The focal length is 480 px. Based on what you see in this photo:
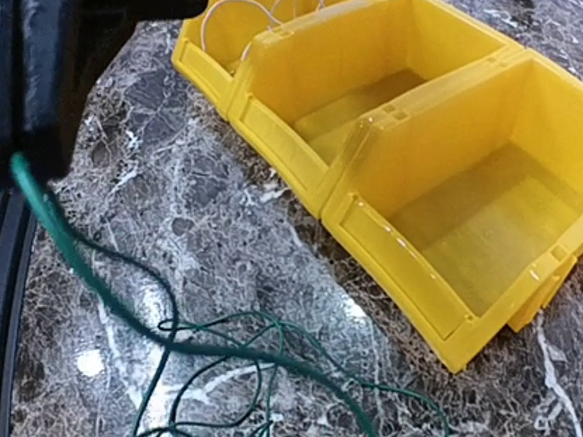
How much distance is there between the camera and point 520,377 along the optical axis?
0.763ft

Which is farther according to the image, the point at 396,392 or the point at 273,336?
the point at 273,336

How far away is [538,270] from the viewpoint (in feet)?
0.617

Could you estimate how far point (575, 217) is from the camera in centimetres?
28.7

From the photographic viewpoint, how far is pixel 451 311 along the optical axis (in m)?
0.220

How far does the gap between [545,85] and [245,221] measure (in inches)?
8.75

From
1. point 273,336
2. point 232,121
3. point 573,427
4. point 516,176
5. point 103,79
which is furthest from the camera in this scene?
point 103,79

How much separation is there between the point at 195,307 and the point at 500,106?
236mm

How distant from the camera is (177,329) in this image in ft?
0.920

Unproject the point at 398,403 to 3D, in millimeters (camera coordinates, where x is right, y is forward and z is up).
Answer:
(56, 236, -97)

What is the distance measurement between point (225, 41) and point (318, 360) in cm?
30.3

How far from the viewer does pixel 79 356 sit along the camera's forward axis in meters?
0.279

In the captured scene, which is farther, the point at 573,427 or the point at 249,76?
the point at 249,76

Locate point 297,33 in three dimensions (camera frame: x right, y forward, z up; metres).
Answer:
(0.003, 0.324, 0.131)

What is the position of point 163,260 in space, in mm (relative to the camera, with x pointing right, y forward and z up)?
(-86, 316, -28)

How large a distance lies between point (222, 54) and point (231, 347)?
0.918ft

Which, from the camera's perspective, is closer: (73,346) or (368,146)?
(368,146)

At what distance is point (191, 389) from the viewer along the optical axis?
25.6 centimetres

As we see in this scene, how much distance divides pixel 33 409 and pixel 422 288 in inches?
9.69

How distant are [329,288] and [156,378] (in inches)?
4.56

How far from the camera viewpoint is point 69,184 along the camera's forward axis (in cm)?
37.9

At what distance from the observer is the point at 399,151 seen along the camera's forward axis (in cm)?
26.6

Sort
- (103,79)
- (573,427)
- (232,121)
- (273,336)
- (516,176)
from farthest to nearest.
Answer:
(103,79), (232,121), (516,176), (273,336), (573,427)
